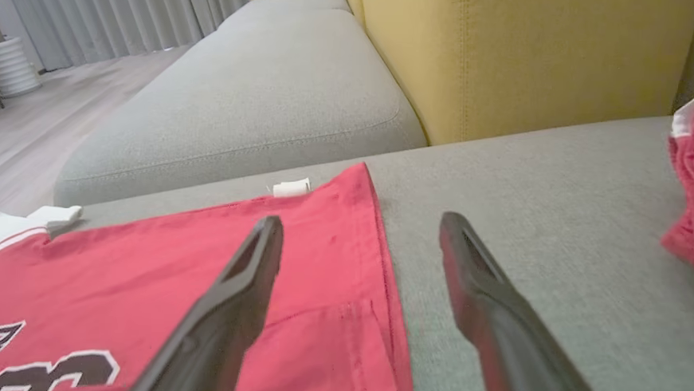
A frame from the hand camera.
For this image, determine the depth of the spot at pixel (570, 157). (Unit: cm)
Depth: 31.3 cm.
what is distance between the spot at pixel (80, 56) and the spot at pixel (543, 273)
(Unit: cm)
Best guess: 439.6 cm.
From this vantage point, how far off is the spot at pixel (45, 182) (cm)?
The spot at pixel (45, 182) sits about 141.6 cm away.
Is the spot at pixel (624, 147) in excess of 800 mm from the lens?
no
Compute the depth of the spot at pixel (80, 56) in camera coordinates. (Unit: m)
The spot at pixel (80, 56) sits about 3.559 m away.
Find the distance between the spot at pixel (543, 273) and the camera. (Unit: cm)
The depth is 20.9 cm.
